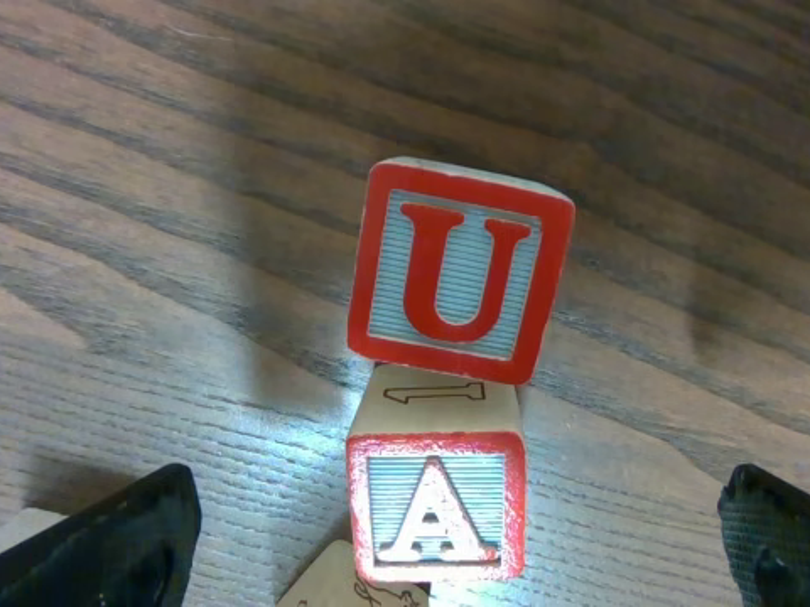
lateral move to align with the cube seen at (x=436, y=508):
left 0.1 in
